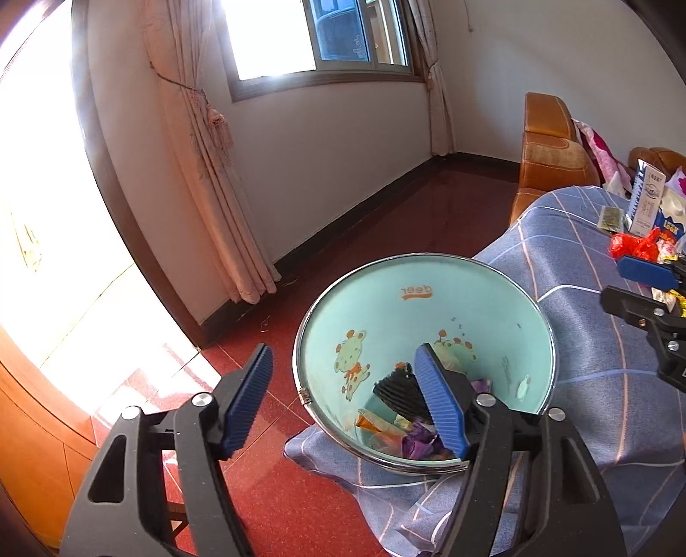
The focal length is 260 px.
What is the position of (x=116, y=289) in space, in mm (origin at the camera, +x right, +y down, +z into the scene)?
(-1947, 70, 1646)

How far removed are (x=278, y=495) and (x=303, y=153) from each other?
1.358 meters

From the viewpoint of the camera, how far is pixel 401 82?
1.546m

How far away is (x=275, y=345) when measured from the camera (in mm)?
1000

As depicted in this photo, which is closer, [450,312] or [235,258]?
[450,312]

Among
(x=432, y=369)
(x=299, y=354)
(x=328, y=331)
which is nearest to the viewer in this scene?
(x=432, y=369)

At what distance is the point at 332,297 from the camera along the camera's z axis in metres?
0.258

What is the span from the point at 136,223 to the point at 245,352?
0.648 m

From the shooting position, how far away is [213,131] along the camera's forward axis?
0.659 meters

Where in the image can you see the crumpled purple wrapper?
(418, 445)

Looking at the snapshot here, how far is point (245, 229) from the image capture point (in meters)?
0.873

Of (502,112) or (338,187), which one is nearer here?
(338,187)

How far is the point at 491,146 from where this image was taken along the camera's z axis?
6.726 feet

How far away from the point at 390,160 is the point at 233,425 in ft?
6.383

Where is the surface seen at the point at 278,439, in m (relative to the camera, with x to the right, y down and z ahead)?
(-0.203, 0.491, 0.702)

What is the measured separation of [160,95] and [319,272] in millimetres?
1071

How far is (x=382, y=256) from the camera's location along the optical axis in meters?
1.359

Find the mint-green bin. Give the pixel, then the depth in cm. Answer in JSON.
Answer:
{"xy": [536, 308], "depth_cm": 19.5}

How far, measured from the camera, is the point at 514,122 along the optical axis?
174.7 cm
